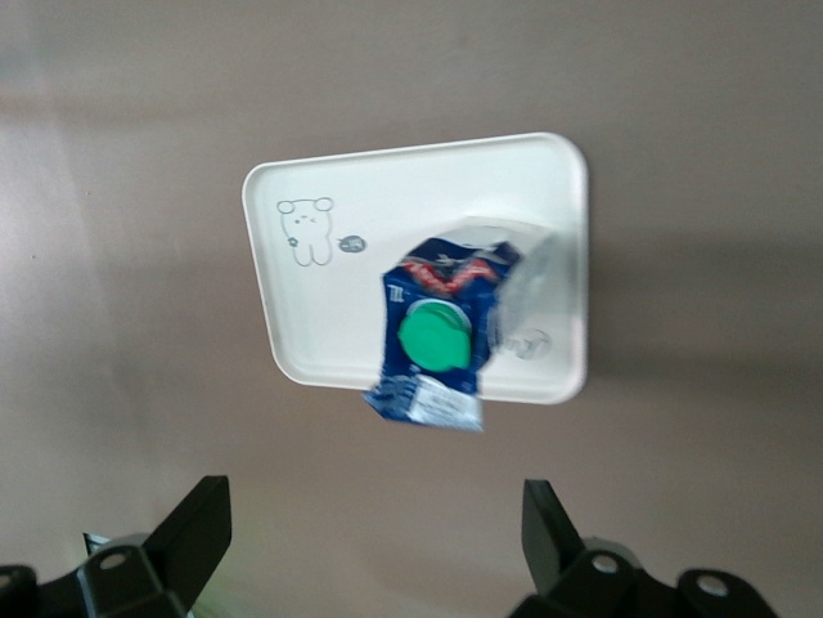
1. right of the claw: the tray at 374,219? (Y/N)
N.
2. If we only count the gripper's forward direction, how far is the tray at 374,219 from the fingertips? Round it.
Looks like 29 cm.
